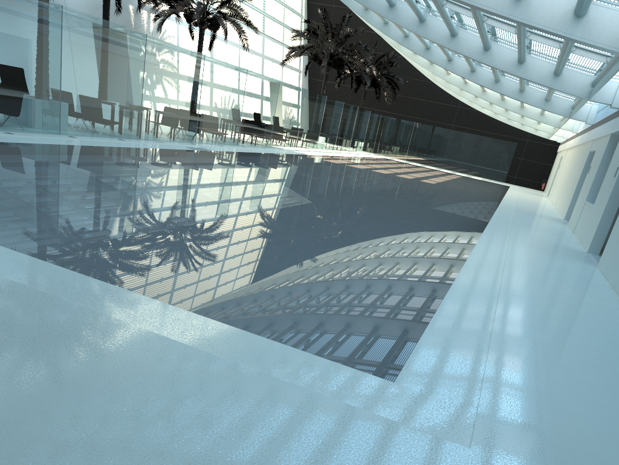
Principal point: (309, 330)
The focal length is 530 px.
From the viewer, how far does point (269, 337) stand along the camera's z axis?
388cm

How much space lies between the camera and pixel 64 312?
347 centimetres

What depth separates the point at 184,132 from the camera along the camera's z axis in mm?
16564

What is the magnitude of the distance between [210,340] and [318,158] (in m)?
21.0

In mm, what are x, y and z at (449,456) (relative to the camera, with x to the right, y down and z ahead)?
(737, 663, 2777)

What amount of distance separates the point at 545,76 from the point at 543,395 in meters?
12.8

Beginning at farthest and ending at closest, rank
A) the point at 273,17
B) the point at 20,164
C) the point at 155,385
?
the point at 273,17, the point at 20,164, the point at 155,385

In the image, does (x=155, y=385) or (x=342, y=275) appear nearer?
(x=155, y=385)

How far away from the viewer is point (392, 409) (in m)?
3.18

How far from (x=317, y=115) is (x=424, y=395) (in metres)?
25.1

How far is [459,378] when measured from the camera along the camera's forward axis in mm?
3812

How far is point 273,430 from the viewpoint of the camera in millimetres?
2683

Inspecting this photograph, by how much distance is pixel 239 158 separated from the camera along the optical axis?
15.8m

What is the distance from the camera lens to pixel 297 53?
28051 mm

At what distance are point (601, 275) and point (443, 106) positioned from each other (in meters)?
32.2

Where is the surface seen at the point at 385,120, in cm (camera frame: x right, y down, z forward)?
(546, -1497, 3764)

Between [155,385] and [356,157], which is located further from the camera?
[356,157]

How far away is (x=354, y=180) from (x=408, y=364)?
13882 mm

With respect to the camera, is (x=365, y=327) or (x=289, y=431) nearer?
(x=289, y=431)

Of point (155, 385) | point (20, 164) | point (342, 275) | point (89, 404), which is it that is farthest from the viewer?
point (20, 164)

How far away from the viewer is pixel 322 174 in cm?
1640

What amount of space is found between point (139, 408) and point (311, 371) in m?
1.20

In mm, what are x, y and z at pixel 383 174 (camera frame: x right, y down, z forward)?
(3040, -6396, 21636)
